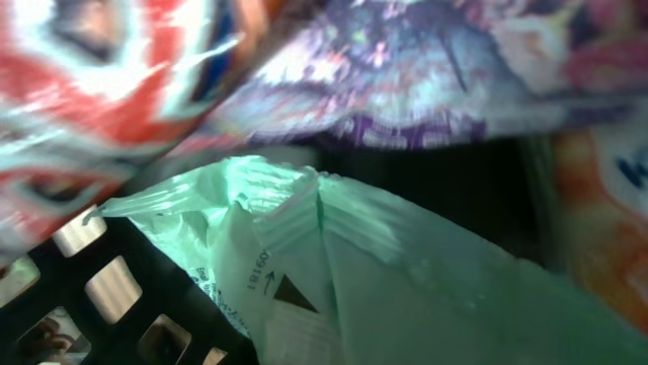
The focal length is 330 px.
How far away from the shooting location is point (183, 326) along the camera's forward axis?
4.87 inches

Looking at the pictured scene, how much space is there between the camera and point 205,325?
127 millimetres

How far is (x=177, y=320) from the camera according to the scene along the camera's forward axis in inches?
4.85
